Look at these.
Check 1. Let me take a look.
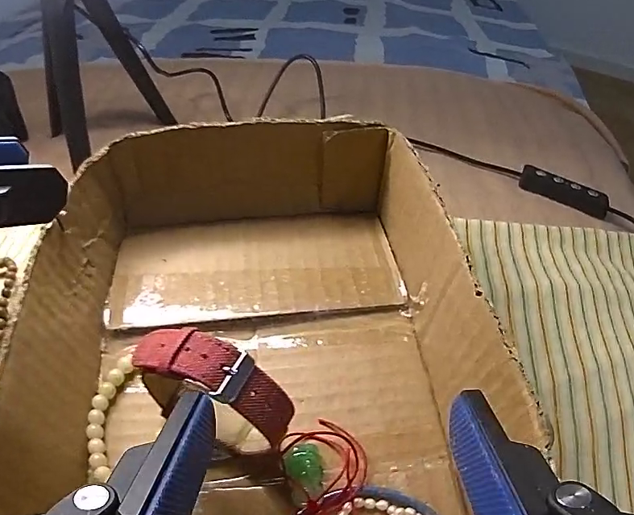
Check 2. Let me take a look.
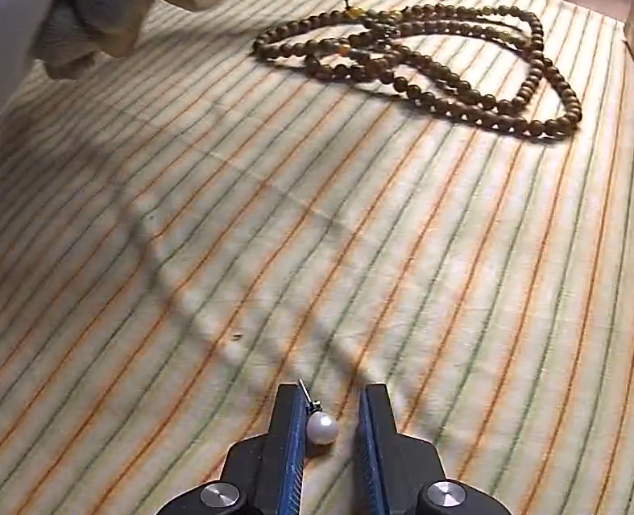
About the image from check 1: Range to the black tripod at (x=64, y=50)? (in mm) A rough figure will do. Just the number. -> 282
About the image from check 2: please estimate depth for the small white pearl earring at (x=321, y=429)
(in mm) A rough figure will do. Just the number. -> 114
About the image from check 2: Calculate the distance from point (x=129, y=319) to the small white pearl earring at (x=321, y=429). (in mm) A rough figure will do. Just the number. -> 65
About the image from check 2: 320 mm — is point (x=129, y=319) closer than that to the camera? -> yes
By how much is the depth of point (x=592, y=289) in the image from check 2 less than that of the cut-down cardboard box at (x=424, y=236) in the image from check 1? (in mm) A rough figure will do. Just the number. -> 90
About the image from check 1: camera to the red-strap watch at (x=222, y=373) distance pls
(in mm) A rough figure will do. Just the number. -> 157
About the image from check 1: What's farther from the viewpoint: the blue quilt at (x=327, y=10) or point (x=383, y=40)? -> blue quilt at (x=327, y=10)
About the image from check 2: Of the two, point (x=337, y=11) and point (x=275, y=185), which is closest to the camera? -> point (x=275, y=185)
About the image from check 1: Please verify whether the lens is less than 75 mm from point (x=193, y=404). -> no
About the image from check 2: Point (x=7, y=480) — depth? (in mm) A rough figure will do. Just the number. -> 109
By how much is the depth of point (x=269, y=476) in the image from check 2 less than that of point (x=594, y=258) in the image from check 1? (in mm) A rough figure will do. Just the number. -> 195
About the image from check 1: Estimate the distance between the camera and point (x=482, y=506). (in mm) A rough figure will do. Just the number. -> 84
